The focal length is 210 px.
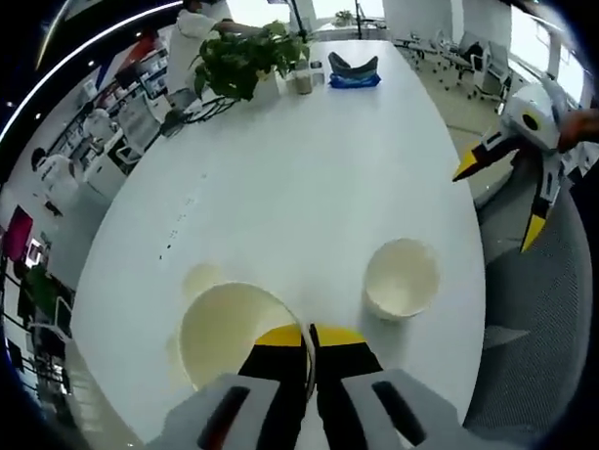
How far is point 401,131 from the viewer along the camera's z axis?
0.407m

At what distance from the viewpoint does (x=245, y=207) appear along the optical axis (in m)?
0.385

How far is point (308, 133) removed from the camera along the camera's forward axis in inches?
18.42

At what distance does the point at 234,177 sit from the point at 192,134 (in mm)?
420

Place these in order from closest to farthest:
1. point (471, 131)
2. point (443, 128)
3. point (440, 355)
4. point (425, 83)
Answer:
1. point (440, 355)
2. point (443, 128)
3. point (471, 131)
4. point (425, 83)

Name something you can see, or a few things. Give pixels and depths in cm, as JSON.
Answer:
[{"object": "cup", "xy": [233, 330], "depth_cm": 12.9}, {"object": "table", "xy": [311, 178], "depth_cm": 38.6}]

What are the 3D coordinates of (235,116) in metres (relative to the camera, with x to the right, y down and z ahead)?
(-0.225, -0.377, 0.628)

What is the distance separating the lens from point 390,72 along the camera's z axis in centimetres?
61.8

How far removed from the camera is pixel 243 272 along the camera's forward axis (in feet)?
1.037

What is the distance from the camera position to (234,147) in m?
0.515

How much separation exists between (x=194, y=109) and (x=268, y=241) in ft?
2.916

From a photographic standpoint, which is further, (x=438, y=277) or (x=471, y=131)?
(x=471, y=131)

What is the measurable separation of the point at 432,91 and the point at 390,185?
2.730 meters

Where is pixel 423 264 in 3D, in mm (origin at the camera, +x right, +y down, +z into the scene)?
(112, 36, 160)

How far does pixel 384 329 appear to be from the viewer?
8.93 inches

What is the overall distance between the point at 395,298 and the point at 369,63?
2.264ft

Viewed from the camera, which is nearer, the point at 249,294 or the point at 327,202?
the point at 249,294

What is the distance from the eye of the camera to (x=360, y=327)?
23.7cm
